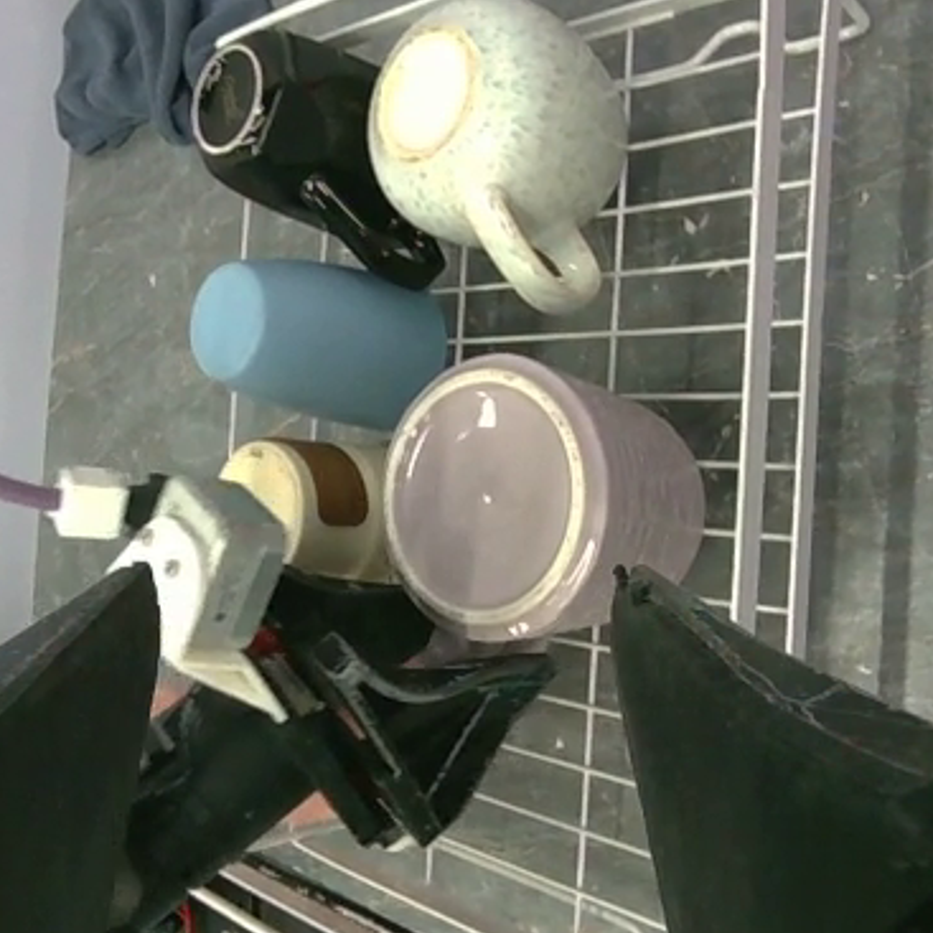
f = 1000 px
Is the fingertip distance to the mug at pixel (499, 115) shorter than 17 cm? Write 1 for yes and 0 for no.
0
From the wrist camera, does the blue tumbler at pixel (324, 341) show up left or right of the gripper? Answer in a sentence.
The lateral correction needed for the blue tumbler at pixel (324, 341) is to the left.
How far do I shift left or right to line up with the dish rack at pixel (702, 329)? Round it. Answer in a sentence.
Relative to the jaws, the side-to-side position of the dish rack at pixel (702, 329) is 14 cm right.
